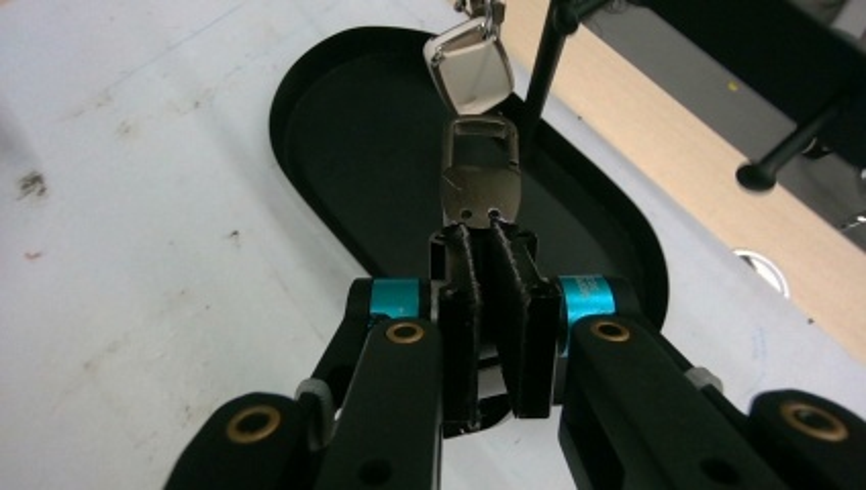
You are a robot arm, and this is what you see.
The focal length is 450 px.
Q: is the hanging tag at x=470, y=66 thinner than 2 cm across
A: Nope.
